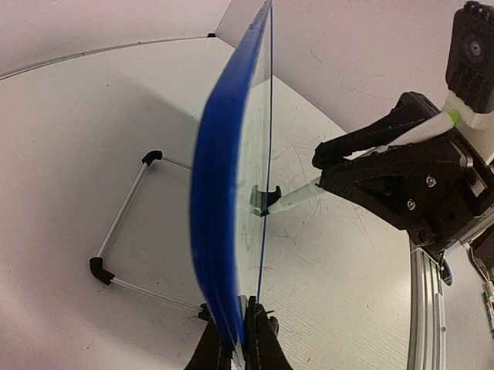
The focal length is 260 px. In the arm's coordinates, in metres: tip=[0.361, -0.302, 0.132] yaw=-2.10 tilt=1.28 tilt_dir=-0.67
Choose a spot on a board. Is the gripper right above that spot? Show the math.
Board: pixel (220, 193)
Spot straight below the gripper: (168, 350)
Error right in the picture ≈ -0.036 m (as if seen from straight overhead; perspective puts the point's pixel right of the landing spot)
Error up in the picture ≈ -0.006 m (as if seen from straight overhead; perspective puts the point's pixel above the landing spot)
Picture right, in the arm's axes = (cos(yaw), sin(yaw)) = (cos(-2.10), sin(-2.10)) = (-0.505, -0.863)
Picture up, in the arm's axes = (-sin(yaw), cos(yaw)) = (0.863, -0.505)
Move = error right × picture right + error up × picture up = -0.036 × (-0.505, -0.863) + (-0.006) × (0.863, -0.505) = (0.013, 0.034) m
New position = tip + move = (0.361, -0.302) + (0.013, 0.034) = (0.374, -0.268) m
Length of the move = √(0.013² + 0.034²) = 0.036 m
Lined up (within 0.02 m)? 0.036 ≥ 0.02, so no
